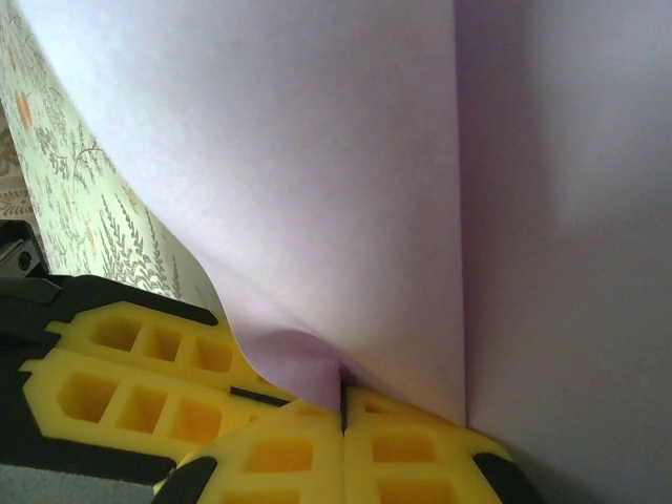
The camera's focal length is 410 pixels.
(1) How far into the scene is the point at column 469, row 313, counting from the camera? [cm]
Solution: 6.4 centimeters
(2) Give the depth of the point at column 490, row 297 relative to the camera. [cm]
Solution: 6.1 centimeters
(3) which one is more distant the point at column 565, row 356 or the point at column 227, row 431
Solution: the point at column 227, row 431
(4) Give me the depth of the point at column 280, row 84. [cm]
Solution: 6.0 centimeters
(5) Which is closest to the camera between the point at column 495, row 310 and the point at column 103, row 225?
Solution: the point at column 495, row 310
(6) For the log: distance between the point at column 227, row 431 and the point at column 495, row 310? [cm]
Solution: 6.6 centimeters
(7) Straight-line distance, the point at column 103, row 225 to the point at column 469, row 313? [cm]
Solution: 24.3 centimeters
